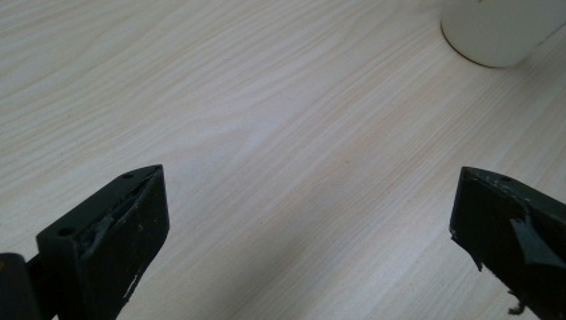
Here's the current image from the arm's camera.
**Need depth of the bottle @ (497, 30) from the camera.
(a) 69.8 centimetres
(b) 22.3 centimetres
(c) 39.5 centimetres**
(b)

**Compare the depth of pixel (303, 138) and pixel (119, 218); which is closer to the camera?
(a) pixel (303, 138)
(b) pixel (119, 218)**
(b)

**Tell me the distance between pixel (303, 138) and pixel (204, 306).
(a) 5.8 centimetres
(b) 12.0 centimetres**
(b)

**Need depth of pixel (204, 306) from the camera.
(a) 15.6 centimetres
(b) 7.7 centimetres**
(a)

